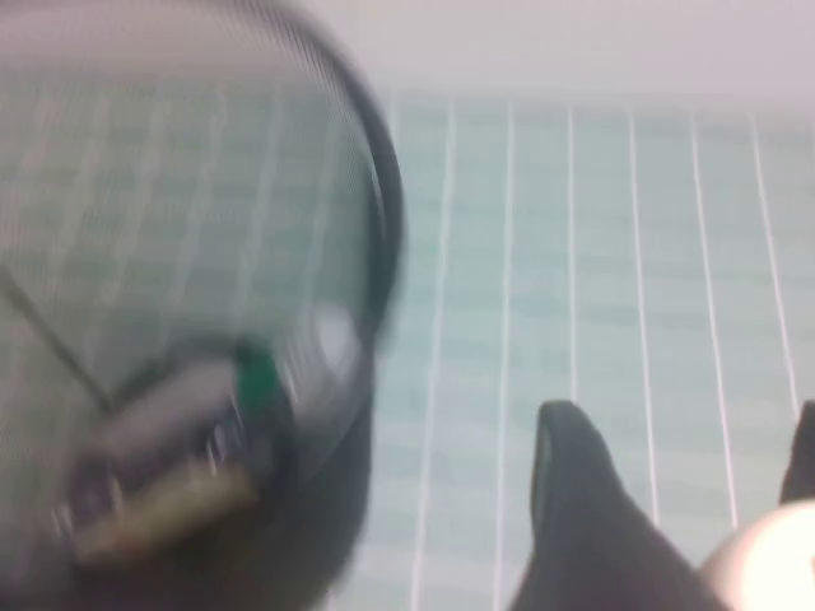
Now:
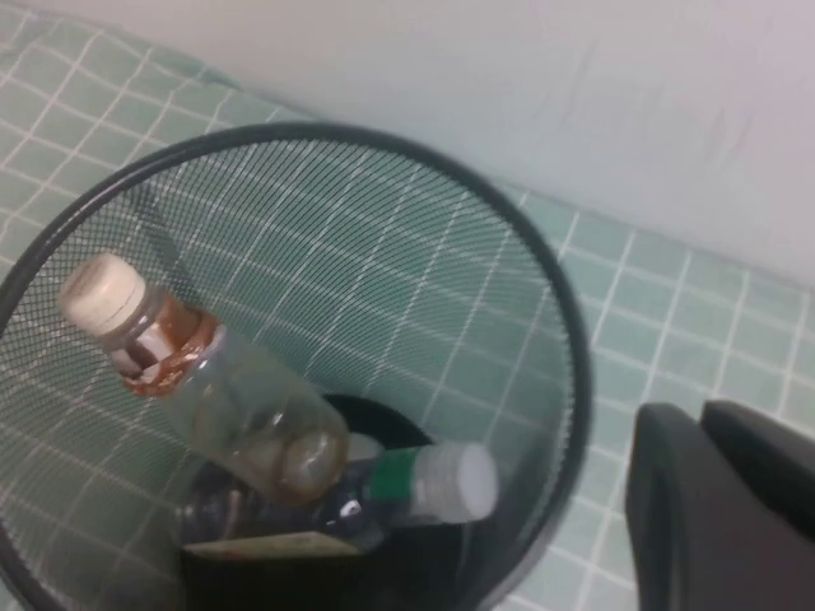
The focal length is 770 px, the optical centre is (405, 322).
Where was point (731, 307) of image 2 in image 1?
[560, 161]
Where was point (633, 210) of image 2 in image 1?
[441, 87]
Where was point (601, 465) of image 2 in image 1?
[474, 337]
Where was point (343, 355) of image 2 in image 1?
[187, 306]
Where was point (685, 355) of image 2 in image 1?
[528, 215]
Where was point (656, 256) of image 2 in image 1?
[478, 133]
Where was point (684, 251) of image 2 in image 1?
[504, 121]
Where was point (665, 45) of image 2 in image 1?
out of view
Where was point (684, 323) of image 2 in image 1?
[520, 187]
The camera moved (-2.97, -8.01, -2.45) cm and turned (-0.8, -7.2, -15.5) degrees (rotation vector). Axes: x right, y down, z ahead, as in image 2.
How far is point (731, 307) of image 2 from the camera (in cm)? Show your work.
Match in image 1: (560, 161)
Lens distortion: small
Corrected for the turn = (560, 161) rotated by (0.8, 7.2, 15.5) degrees = (704, 206)
Disparity in y = 206 - 307 = -101 px
Pixels from centre = 206 - 322 = -116 px
Depth = (focal length * move down - pixels from centre * move ahead) / disparity = (770 * (-8.01) - (-116) * (-2.45)) / (-101) = (-6167.7 - 284.2) / (-101) = -6451.9 / (-101) = 63.9 cm
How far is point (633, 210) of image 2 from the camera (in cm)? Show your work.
Match in image 1: (441, 87)
Lens distortion: small
Corrected for the turn = (441, 87) rotated by (0.8, 7.2, 15.5) degrees = (603, 103)
Disparity in y = 103 - 210 = -107 px
Pixels from centre = 103 - 322 = -219 px
Depth = (focal length * move down - pixels from centre * move ahead) / disparity = (770 * (-8.01) - (-219) * (-2.45)) / (-107) = (-6167.7 - 536.55) / (-107) = -6704.25 / (-107) = 62.7 cm
